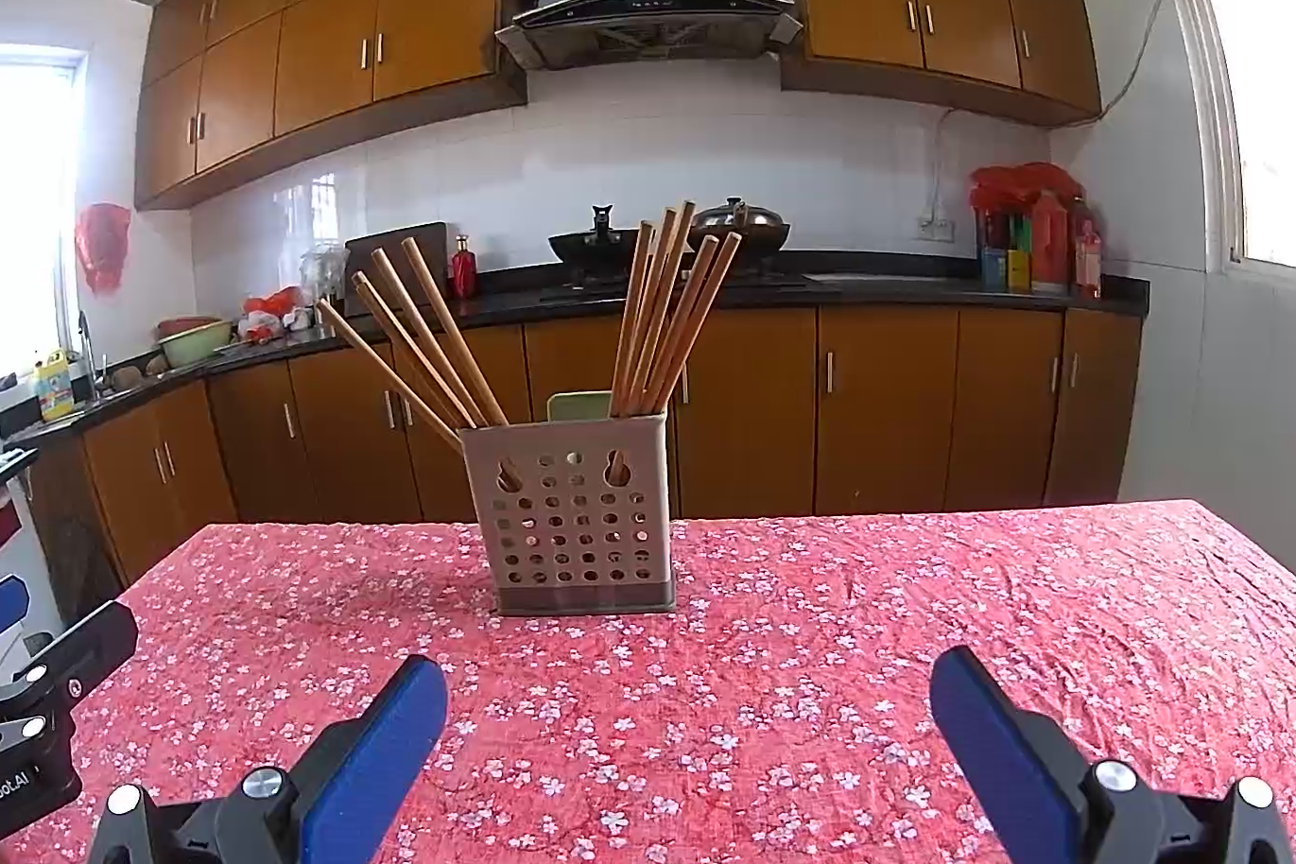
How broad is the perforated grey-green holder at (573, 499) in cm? approximately 13.2 centimeters
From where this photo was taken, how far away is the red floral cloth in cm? approximately 23.1 centimeters
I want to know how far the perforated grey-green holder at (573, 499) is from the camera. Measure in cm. approximately 38.2 centimeters
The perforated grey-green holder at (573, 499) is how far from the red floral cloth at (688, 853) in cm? approximately 23.3 centimeters
